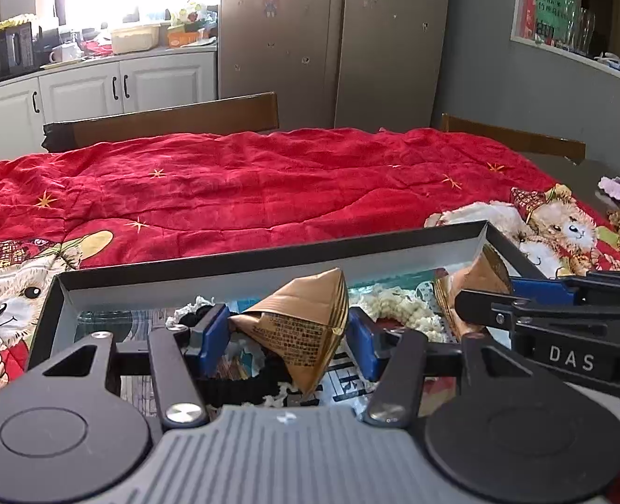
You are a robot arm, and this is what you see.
So how far is pixel 473,211 from pixel 436,181, in cm? Roughly is fine.
Answer:
7 cm
which is deeper pixel 514,371 or pixel 436,181
Answer:
pixel 436,181
Tell me how far into the scene pixel 473,211 sits, measured from the camera. Use cm. Roughly is fine.
Answer:
34 cm
